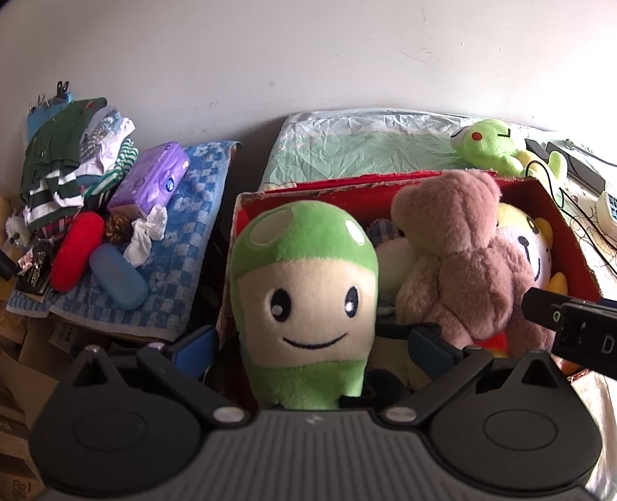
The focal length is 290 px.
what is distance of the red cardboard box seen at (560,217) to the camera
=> 7.6 inches.
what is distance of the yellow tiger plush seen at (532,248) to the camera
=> 7.3 inches.
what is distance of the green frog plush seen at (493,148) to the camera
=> 13.9 inches.
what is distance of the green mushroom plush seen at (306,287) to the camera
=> 4.8 inches.
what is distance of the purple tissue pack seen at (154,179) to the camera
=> 16.9 inches.
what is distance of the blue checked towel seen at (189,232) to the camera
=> 16.5 inches.
